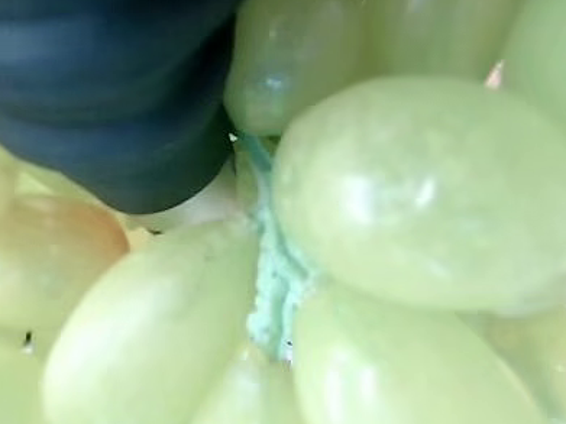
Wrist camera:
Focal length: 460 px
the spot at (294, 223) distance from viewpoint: 7 centimetres
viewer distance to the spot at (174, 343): 7 centimetres
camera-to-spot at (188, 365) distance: 7 centimetres
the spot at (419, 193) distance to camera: 6 centimetres
